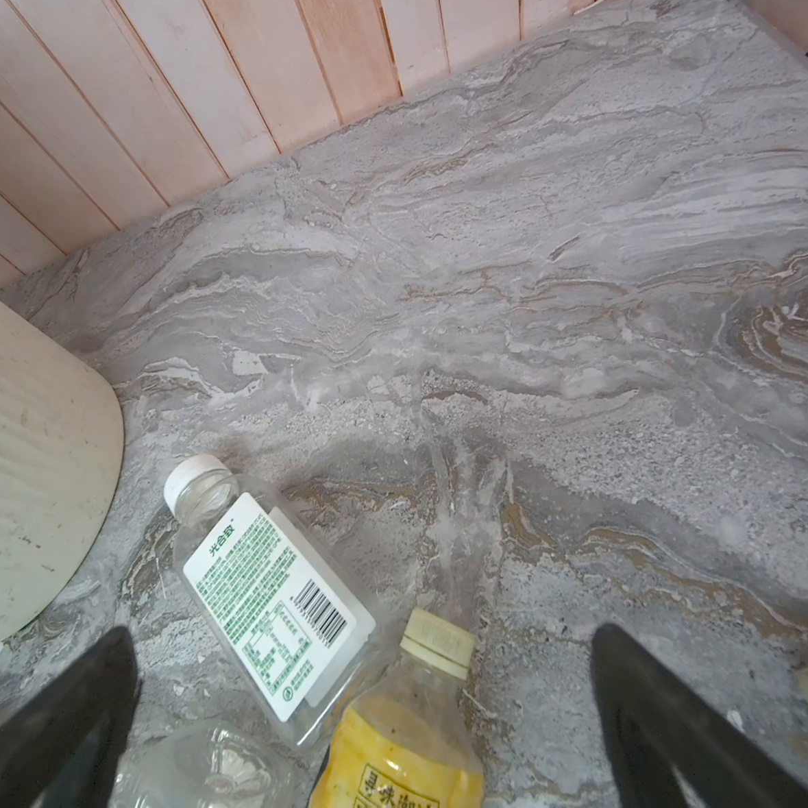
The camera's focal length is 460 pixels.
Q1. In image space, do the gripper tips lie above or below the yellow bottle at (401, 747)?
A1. Above.

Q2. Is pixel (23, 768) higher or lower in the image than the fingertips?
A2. Lower.

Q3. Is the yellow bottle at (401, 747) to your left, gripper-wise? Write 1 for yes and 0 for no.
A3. 0

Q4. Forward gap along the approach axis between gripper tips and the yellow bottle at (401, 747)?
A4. 34 mm.

